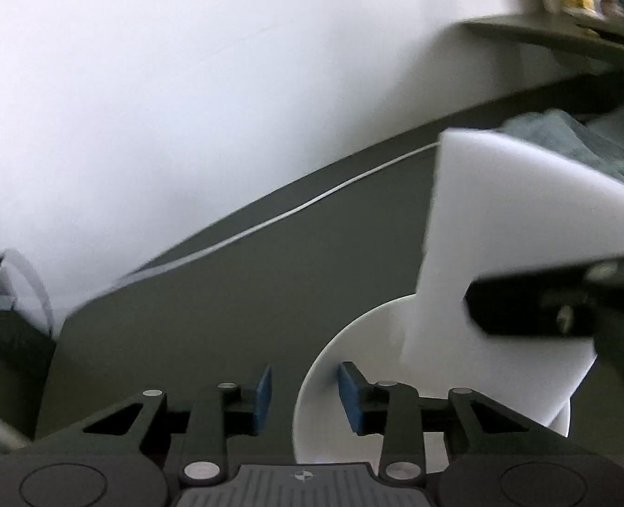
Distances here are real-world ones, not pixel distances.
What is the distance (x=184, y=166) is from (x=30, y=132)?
1.001ft

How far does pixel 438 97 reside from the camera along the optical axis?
51.9 cm

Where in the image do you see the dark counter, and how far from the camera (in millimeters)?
[216, 314], 346 millimeters

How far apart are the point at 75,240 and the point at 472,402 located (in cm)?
69.0

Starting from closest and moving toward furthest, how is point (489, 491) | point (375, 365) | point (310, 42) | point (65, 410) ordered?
1. point (489, 491)
2. point (375, 365)
3. point (65, 410)
4. point (310, 42)

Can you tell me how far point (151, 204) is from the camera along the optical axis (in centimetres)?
55.5

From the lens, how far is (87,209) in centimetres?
52.9

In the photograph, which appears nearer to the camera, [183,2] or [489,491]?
[489,491]

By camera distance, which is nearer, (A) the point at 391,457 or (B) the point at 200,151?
(A) the point at 391,457

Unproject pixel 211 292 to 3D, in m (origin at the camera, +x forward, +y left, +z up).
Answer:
(0.382, 0.115, -0.044)

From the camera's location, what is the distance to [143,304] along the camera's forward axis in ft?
1.410

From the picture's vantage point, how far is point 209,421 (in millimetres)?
75

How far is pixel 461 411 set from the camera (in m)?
0.079

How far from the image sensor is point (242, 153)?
1.769 feet

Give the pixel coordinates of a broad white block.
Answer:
(512, 259)

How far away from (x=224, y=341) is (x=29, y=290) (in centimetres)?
60.1

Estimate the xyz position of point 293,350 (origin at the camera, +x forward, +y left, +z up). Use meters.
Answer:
(0.275, 0.015, -0.079)

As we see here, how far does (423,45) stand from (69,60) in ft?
1.842

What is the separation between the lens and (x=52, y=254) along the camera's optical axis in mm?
553
